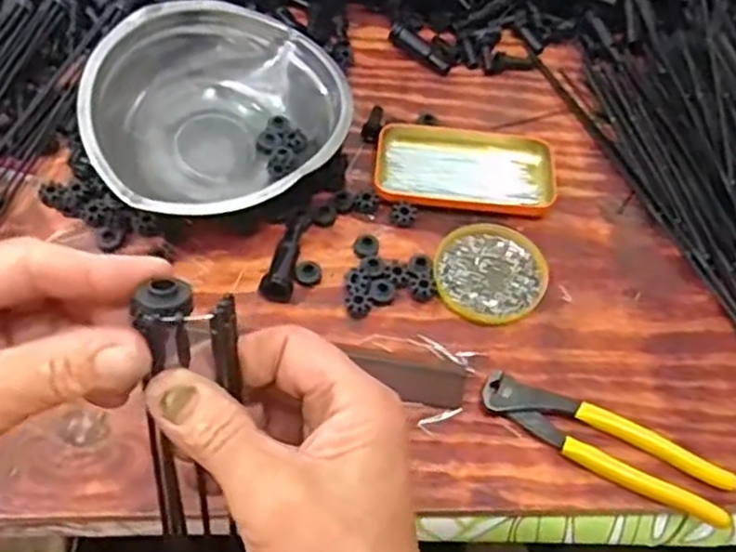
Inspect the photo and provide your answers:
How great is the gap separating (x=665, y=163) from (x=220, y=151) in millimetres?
375

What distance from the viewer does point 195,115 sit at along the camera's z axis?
62.7 centimetres

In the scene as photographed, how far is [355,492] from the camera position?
0.24m

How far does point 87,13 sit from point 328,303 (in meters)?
0.39

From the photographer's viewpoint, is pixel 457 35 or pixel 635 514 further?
pixel 457 35

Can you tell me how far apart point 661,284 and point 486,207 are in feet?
0.48

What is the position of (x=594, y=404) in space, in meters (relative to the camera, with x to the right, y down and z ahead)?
(0.154, 0.088, 0.500)

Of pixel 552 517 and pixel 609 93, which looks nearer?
pixel 552 517

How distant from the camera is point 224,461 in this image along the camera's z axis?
24.0 centimetres

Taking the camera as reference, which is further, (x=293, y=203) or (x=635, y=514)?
(x=293, y=203)

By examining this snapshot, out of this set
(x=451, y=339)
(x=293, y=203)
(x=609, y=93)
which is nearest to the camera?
(x=451, y=339)

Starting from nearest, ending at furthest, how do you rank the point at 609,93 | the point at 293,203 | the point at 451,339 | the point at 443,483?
the point at 443,483
the point at 451,339
the point at 293,203
the point at 609,93

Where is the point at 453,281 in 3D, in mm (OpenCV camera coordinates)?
(64, 4, 549)

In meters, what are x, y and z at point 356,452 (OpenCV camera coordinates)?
(-0.004, 0.059, 0.245)

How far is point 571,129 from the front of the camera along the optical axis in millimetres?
659

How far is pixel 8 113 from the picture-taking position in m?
0.61

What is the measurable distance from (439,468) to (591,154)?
0.32 metres

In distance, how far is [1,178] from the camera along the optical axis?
0.58 m

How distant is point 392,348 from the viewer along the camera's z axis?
521 mm

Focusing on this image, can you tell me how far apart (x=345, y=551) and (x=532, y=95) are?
0.55 metres

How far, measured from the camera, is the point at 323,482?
23.5 centimetres

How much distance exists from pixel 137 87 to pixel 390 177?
214 mm

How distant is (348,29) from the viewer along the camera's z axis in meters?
0.73
